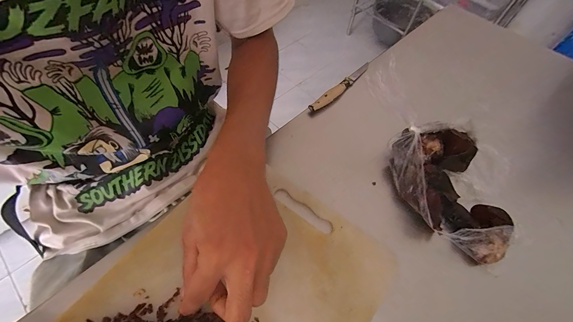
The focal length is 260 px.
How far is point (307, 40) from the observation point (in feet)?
6.584

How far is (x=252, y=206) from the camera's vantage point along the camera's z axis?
0.224 m

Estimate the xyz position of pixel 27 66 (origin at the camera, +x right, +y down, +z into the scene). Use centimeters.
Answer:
(-21.2, -7.7, 21.6)

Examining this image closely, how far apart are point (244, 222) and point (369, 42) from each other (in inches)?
66.52

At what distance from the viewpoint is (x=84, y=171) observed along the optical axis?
0.323 metres

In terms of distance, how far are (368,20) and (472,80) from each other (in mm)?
1149

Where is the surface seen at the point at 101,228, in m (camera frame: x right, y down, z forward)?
(-0.251, 0.091, 0.358)

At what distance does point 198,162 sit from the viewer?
0.400 meters

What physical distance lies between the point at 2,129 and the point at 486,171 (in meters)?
0.502

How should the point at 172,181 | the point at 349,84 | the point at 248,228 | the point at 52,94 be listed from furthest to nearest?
the point at 349,84 → the point at 172,181 → the point at 52,94 → the point at 248,228

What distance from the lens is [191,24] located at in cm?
29.9

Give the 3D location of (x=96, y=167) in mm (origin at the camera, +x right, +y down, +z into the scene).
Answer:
(-236, 8, 328)

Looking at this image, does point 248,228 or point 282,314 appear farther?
point 282,314

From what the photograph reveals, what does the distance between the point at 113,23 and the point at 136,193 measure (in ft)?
0.723

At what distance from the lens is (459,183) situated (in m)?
0.341

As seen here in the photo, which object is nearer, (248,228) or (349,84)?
(248,228)

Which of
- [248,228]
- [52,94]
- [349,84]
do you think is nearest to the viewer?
[248,228]

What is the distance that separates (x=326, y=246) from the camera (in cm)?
28.6

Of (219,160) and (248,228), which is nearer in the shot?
(248,228)

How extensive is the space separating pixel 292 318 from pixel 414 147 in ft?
0.787

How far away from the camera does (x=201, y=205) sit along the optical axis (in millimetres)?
218

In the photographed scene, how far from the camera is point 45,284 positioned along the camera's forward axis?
0.350m

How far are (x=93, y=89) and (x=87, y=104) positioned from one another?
0.054ft
